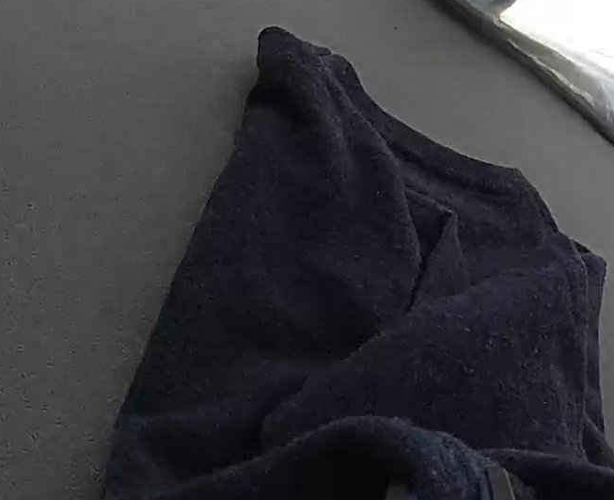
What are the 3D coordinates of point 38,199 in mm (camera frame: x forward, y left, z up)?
(294, 119, 24)

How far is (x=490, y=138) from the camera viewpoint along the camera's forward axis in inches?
20.00

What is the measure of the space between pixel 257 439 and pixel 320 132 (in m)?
0.159

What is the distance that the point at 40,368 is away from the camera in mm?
258

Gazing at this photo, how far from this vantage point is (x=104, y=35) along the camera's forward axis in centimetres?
35.9

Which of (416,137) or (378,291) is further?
(416,137)

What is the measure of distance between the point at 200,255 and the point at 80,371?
7.0 cm

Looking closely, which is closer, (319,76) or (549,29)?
(319,76)

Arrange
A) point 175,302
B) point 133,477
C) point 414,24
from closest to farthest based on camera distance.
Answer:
point 133,477
point 175,302
point 414,24

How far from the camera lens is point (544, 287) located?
33.2 cm

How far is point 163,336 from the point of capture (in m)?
0.272

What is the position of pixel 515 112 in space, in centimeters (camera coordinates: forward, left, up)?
(55.0, -16.6, 11.4)

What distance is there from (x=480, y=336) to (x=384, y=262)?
0.229 feet

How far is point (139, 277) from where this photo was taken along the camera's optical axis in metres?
0.301

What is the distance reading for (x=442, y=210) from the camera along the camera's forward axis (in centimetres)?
39.5

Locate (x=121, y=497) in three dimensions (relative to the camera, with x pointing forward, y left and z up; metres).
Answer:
(0.235, 0.069, -0.085)

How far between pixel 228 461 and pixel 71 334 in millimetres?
81

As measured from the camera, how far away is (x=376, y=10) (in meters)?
0.514

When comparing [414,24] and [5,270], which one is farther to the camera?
[414,24]

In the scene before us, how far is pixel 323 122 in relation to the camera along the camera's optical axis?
0.352 m

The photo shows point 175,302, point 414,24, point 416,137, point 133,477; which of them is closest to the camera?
point 133,477

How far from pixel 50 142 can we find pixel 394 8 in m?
0.316

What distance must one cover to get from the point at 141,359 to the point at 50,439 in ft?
0.174
